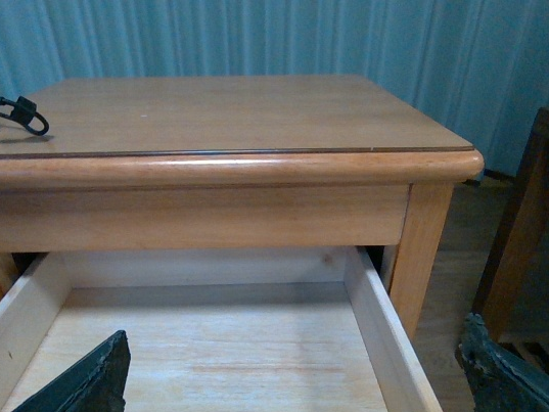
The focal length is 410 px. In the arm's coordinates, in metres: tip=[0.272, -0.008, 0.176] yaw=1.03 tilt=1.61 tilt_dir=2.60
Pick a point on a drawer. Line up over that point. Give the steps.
Drawer: pixel (276, 377)
Going straight down, the gripper lands: below the picture
Gap right in the picture ≈ 0.005 m
Gap up in the picture ≈ 0.203 m
Picture right, in the arm's axes = (cos(yaw), sin(yaw)) = (cos(1.03), sin(1.03)) = (0.515, 0.857)
Picture up, in the arm's axes = (-sin(yaw), cos(yaw)) = (-0.857, 0.515)
Move = gap right × picture right + gap up × picture up = 0.005 × (0.515, 0.857) + 0.203 × (-0.857, 0.515) = (-0.171, 0.109) m
Target = tip + move = (0.272, -0.008) + (-0.171, 0.109) = (0.101, 0.101) m
Length of the move = √((-0.171)² + 0.109²) = 0.203 m
Lined up before moving (within 0.02 m)? 0.203 ≥ 0.02, so no
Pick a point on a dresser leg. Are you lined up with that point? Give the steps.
Dresser leg: pixel (408, 280)
Going straight down, the gripper lands: below the picture
Gap right in the picture ≈ 0.135 m
Gap up in the picture ≈ 0.256 m
Picture right, in the arm's axes = (cos(yaw), sin(yaw)) = (cos(1.03), sin(1.03)) = (0.515, 0.857)
Picture up, in the arm's axes = (-sin(yaw), cos(yaw)) = (-0.857, 0.515)
Move = gap right × picture right + gap up × picture up = 0.135 × (0.515, 0.857) + 0.256 × (-0.857, 0.515) = (-0.150, 0.248) m
Target = tip + move = (0.272, -0.008) + (-0.150, 0.248) = (0.122, 0.240) m
Length of the move = √((-0.150)² + 0.248²) = 0.290 m
Lined up (within 0.02 m)? 0.290 ≥ 0.02, so no
